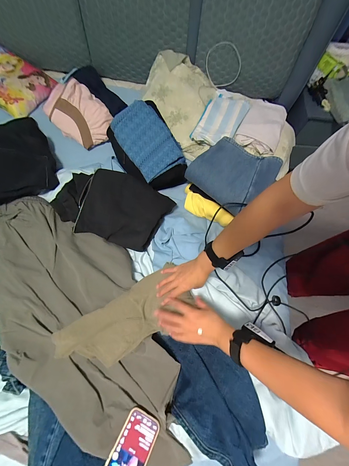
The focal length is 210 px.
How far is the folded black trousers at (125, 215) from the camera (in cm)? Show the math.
Endpoints: (86, 186), (170, 213)
Actual span ≈ 28.6 cm
Apparent span = √((170 − 86)² + (213 − 186)²) = 88 px
Depth = focal length × actual span / apparent span = 210 × 28.6 / 88 = 68.2 cm
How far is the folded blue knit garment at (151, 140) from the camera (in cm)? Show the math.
Endpoints: (125, 107), (175, 186)
Actual span ≈ 32.8 cm
Apparent span = √((175 − 125)² + (186 − 107)²) = 93 px
Depth = focal length × actual span / apparent span = 210 × 32.8 / 93 = 74.1 cm
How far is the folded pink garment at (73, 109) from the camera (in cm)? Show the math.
Endpoints: (53, 89), (106, 141)
Actual span ≈ 30.1 cm
Apparent span = √((106 − 53)² + (141 − 89)²) = 74 px
Depth = focal length × actual span / apparent span = 210 × 30.1 / 74 = 85.4 cm
